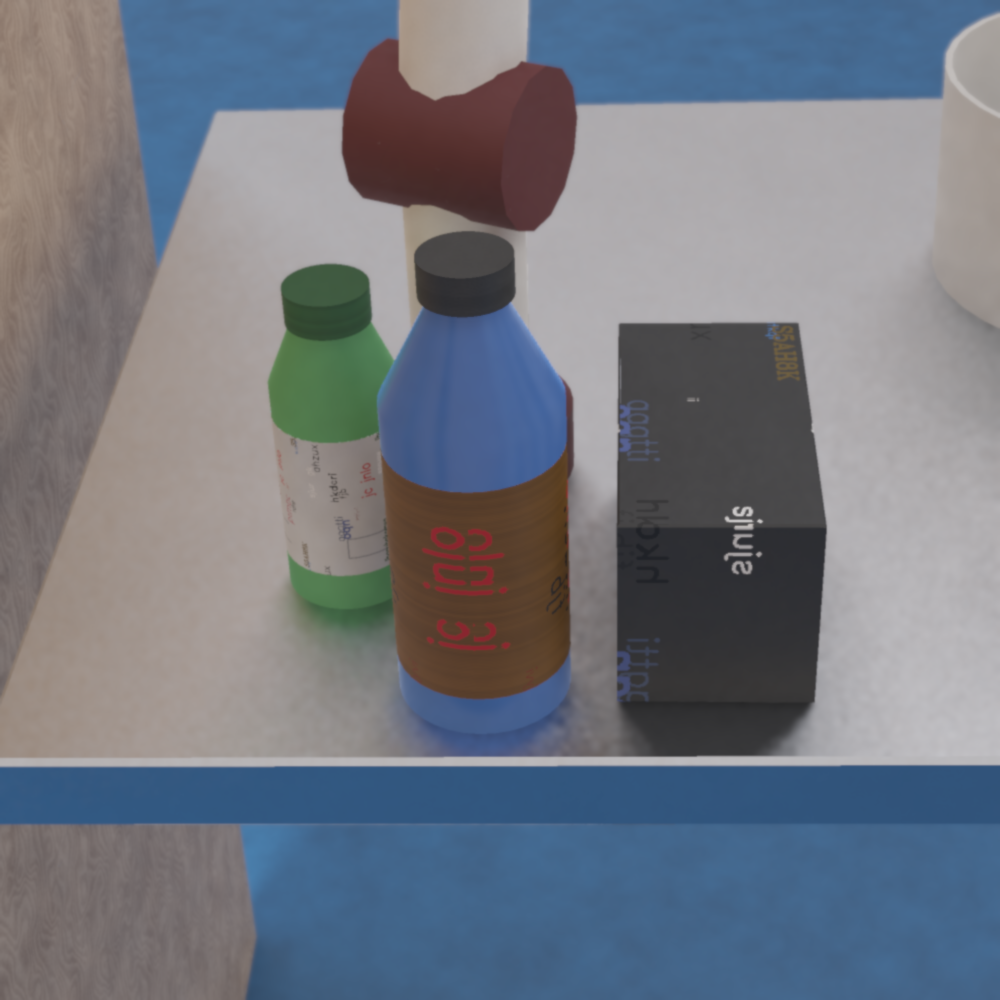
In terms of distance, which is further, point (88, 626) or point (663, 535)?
point (88, 626)

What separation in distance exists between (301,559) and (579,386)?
0.177 m

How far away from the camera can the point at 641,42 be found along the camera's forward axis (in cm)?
284.7

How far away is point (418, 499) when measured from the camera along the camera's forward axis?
2.037ft

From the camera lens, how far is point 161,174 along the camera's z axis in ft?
8.351

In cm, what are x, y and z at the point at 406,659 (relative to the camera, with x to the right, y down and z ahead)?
(-3.1, 5.3, 66.9)

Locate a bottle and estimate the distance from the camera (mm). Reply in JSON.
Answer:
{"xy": [331, 438], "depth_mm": 685}

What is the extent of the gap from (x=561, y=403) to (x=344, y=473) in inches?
4.11

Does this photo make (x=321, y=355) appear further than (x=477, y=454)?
Yes

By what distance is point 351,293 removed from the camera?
671mm

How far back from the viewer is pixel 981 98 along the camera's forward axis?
3.058 ft

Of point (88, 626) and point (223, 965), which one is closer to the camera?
point (88, 626)

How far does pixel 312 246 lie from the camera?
0.959 metres

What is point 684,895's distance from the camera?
1495mm

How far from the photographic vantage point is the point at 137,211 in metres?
1.112

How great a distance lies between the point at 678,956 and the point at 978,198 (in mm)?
749

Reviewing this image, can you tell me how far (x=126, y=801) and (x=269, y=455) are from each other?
185 millimetres

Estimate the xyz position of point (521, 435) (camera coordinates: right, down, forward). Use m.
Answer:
(0.006, -0.019, 0.607)
